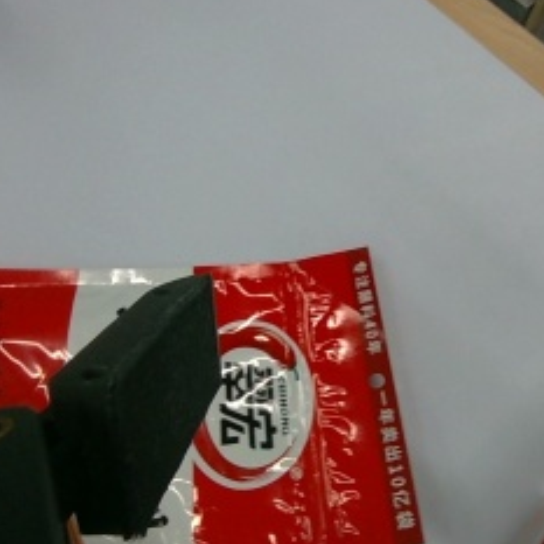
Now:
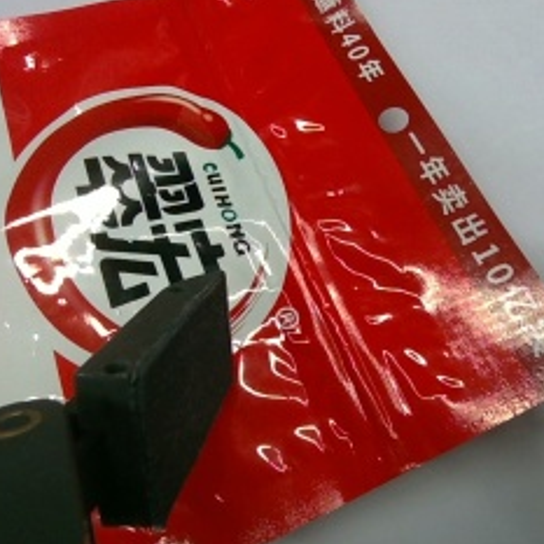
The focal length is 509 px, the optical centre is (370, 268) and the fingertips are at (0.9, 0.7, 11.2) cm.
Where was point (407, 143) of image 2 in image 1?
[379, 396]
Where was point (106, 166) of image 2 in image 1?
[234, 368]
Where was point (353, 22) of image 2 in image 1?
[375, 313]
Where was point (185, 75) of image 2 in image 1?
[283, 321]
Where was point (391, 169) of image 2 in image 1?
[367, 409]
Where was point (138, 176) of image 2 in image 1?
[247, 377]
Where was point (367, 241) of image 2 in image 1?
[345, 441]
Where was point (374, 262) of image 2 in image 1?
[344, 455]
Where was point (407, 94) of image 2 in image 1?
[387, 366]
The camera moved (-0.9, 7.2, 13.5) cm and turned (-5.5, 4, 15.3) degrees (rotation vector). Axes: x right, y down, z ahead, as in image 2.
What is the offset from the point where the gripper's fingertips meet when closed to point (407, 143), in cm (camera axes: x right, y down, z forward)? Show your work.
Same point in image 1: (379, 396)
Lens distortion: small
With the camera's turn undone = (379, 396) rotated by (5.5, -4, -15.3) degrees = (370, 344)
Parallax in y = 344 - 143 = 201 px
Pixels from centre = 344 - 268 = 76 px
Depth = (focal length * move down - pixels from centre * move ahead) / parallax = (509 * 7.2 - 76 * 13.5) / 201 = (3664.8 - 1026) / 201 = 2638.8 / 201 = 13.1 cm
Right of the camera = (x - centre x) * depth / focal length = (407 - 370) * 13.1 / 509 = 1.0 cm
Down from the camera = (y - centre y) * depth / focal length = (143 - 268) * 13.1 / 509 = -3.2 cm
Offset = (right, down, depth) - fingertips = (1.0, -3.2, 13.1) - (0.9, 0.7, 11.2) = (0.1, -3.9, 1.9) cm
If I closed now, would that point be between the fingertips? no
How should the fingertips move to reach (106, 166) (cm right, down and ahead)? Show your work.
Same point in image 1: (234, 368)
Lens distortion: small
With the camera's turn undone = (234, 368) rotated by (5.5, -4, -15.3) degrees = (223, 357)
Parallax in y = 357 - 166 = 191 px
Pixels from centre = 357 - 268 = 89 px
Depth = (focal length * move down - pixels from centre * move ahead) / parallax = (509 * 7.2 - 89 * 13.5) / 191 = (3664.8 - 1201.5) / 191 = 2463.3 / 191 = 12.9 cm
Right of the camera = (x - centre x) * depth / focal length = (106 - 370) * 12.9 / 509 = -6.7 cm
Down from the camera = (y - centre y) * depth / focal length = (166 - 268) * 12.9 / 509 = -2.6 cm
Offset = (right, down, depth) - fingertips = (-6.7, -2.6, 12.9) - (0.9, 0.7, 11.2) = (-7.6, -3.3, 1.7) cm
If I closed now, would that point be between the fingertips? no
